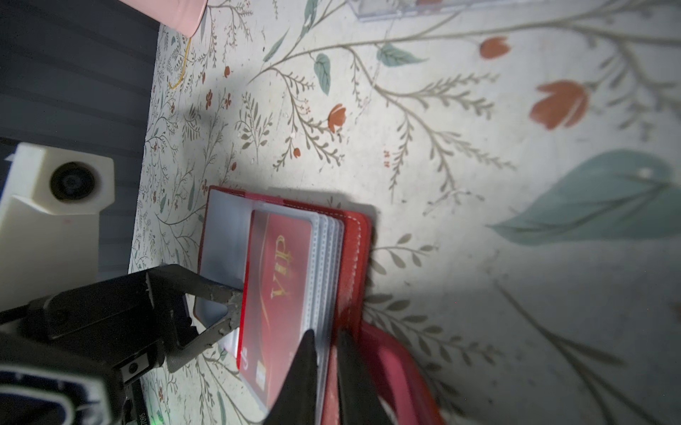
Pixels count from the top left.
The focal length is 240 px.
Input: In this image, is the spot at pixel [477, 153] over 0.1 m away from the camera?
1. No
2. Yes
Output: 1
